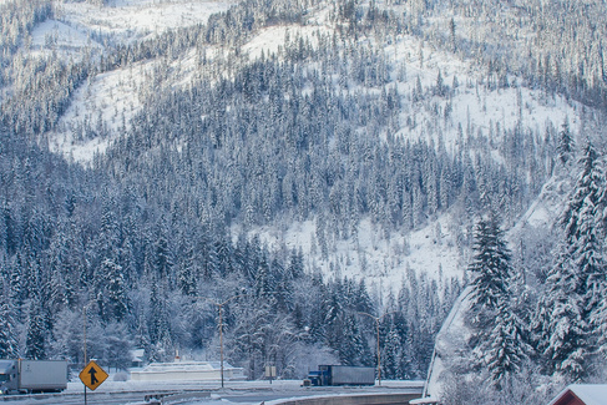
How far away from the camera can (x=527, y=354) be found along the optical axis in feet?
186

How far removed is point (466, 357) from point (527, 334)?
905 cm

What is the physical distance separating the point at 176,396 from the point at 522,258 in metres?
30.4

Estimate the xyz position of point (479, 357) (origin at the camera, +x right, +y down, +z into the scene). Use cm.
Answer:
(1200, 1065, 5911)

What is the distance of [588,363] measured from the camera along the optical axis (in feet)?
153

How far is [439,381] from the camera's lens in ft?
228

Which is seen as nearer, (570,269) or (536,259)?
(570,269)

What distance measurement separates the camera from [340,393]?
73.1 metres

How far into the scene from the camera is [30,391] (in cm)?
6542

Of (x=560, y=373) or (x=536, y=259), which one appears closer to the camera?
(x=560, y=373)

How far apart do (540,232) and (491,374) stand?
86.0ft

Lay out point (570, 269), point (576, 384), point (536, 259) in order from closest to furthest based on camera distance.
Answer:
point (576, 384) < point (570, 269) < point (536, 259)

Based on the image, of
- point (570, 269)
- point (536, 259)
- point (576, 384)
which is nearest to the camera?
point (576, 384)

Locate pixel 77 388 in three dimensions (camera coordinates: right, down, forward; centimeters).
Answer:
(-2101, 1726, 7611)

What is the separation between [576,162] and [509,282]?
16.3 m

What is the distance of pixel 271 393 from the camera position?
7613 centimetres

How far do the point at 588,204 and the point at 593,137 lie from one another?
466 centimetres

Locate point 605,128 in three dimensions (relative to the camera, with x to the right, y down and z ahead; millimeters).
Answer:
(21155, -5234, 60865)

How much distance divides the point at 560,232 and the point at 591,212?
400 cm

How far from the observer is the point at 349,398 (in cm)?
6988

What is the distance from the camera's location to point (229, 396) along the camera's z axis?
68782 millimetres

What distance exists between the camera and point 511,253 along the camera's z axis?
6701 cm
